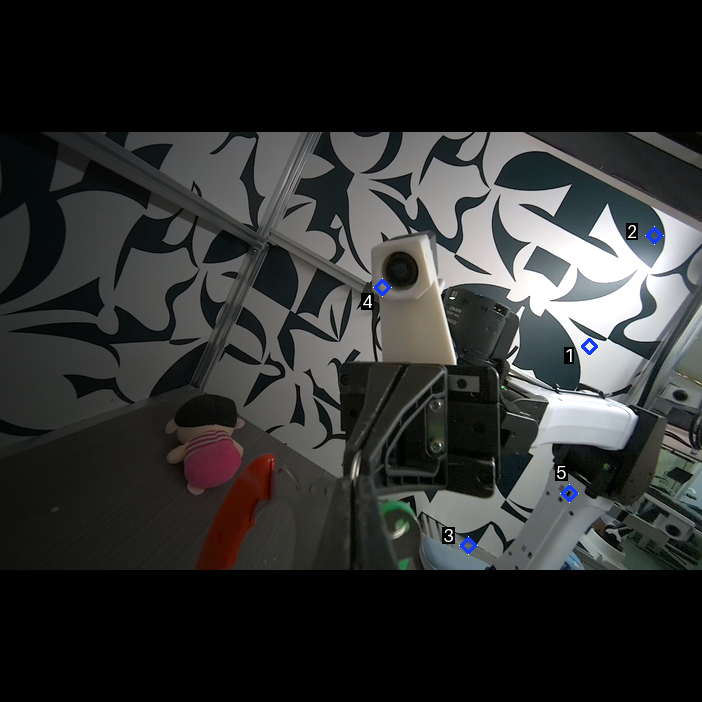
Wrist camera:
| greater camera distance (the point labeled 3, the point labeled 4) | the point labeled 3 |
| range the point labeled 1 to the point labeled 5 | 46 cm |
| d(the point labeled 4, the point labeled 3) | 85 cm |
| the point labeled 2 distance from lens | 64 cm |
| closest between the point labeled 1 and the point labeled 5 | the point labeled 5 |
